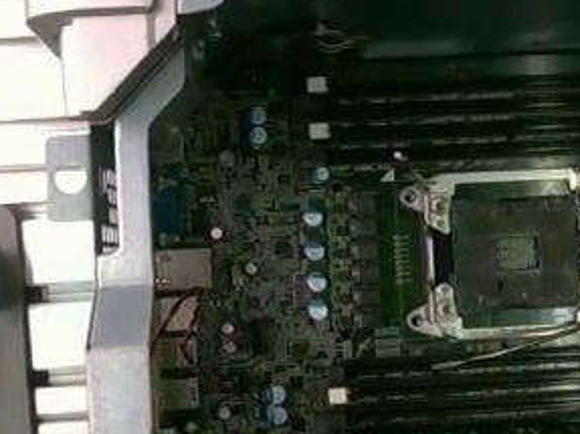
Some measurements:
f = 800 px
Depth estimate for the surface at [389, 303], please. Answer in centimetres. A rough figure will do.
It's 36 centimetres away.
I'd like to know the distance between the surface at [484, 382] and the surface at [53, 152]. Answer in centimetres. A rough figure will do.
Approximately 22 centimetres.
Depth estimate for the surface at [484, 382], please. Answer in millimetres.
Its depth is about 360 millimetres.
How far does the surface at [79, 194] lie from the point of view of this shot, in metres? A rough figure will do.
The depth is 0.22 metres.
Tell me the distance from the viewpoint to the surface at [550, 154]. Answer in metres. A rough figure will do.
Roughly 0.37 metres from the viewpoint.
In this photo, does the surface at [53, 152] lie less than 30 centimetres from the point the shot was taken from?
yes
